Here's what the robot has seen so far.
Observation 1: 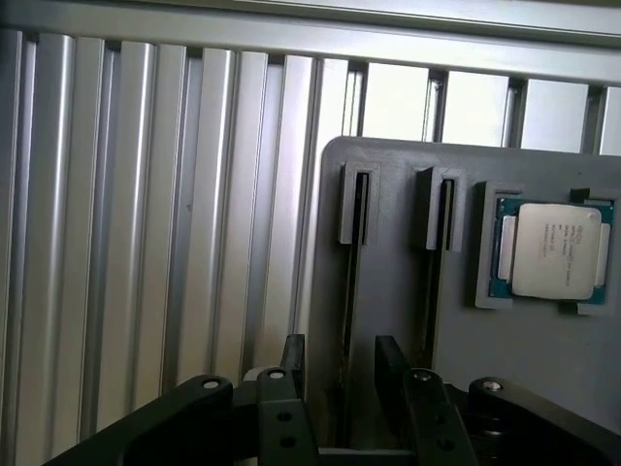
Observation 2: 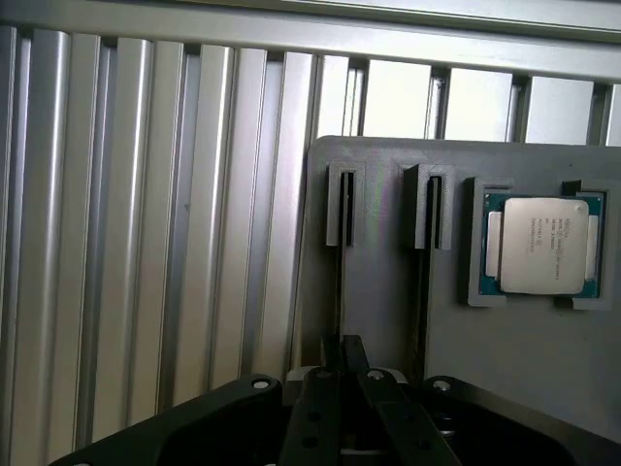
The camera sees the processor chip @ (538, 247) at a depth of 16.9 cm.
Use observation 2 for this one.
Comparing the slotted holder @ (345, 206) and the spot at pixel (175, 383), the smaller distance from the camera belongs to the slotted holder @ (345, 206).
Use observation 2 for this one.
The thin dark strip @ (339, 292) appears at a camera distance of 17.4 cm.
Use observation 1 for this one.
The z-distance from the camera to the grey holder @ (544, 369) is 18.2 cm.
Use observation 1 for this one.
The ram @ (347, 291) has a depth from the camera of 18.2 cm.
